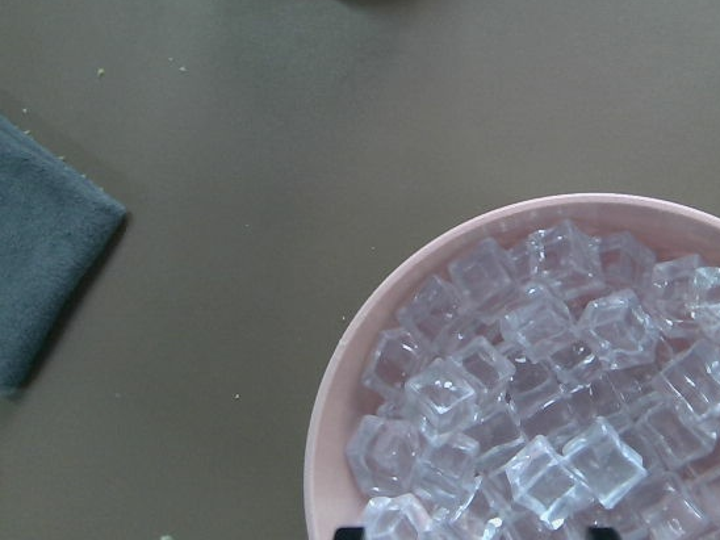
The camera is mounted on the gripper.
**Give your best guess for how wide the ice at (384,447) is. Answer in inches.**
1.1 inches.

